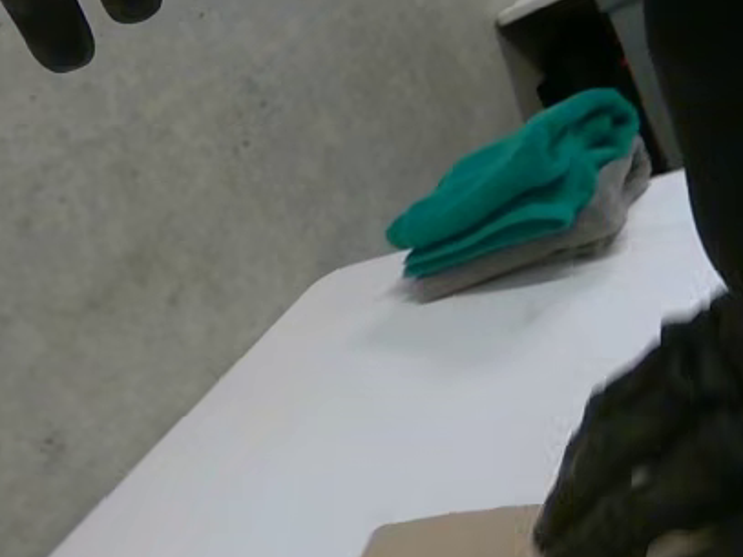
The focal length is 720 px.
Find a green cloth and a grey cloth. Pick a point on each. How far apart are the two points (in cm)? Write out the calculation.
Green cloth: pixel (519, 189), depth ≈ 61.7 cm
Grey cloth: pixel (621, 183), depth ≈ 63.5 cm
Difference across the image ≈ 9.6 cm
Depth difference = 63.5 - 61.7 = 1.8 cm
Straight-line distance = √(difference across the image² + depth difference²) = √(9.6² + 1.8²) = 9.8 cm
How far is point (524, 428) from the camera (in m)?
0.456
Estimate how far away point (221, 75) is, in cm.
95.0
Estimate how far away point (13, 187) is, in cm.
68.8
